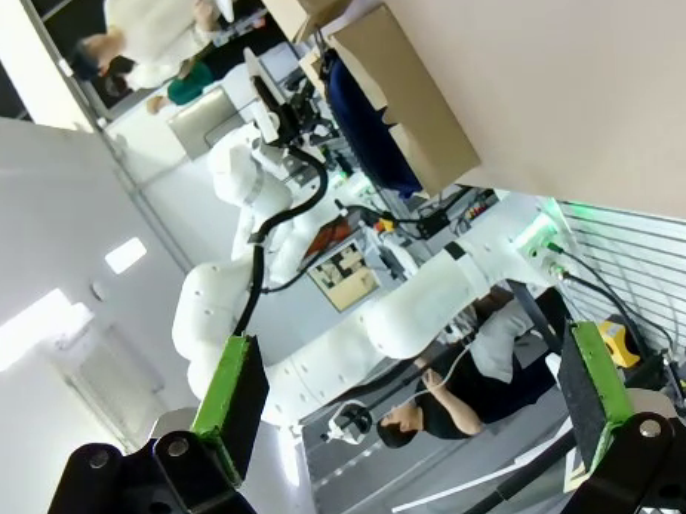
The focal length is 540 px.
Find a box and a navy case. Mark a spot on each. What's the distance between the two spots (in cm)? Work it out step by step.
Box: at (409, 99), depth ~ 65.4 cm
Navy case: at (357, 123), depth ~ 68.4 cm
Offset in the image plane ~ 6.9 cm
Depth offset = 68.4 - 65.4 = 3.0 cm
Distance = sqrt(offset in the image plane**2 + depth offset**2) = sqrt(6.9**2 + 3.0**2) = 7.5 cm
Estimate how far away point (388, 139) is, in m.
0.71
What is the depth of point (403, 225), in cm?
247.1
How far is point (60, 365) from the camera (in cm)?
240.6
